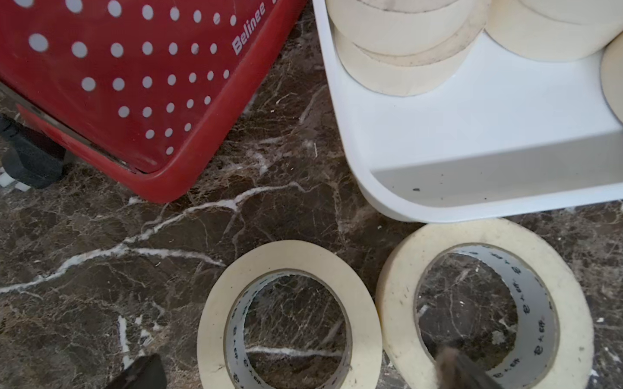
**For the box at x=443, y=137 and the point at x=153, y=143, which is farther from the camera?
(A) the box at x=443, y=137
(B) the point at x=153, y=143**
(A) the box at x=443, y=137

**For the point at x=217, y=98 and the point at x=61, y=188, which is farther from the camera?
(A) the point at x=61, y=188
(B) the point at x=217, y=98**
(A) the point at x=61, y=188

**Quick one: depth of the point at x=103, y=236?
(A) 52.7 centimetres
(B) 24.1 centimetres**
(B) 24.1 centimetres

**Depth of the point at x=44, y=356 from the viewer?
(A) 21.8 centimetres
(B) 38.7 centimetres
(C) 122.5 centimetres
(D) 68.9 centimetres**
(A) 21.8 centimetres

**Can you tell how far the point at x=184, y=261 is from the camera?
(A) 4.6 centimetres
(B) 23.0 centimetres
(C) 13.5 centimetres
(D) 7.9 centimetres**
(B) 23.0 centimetres

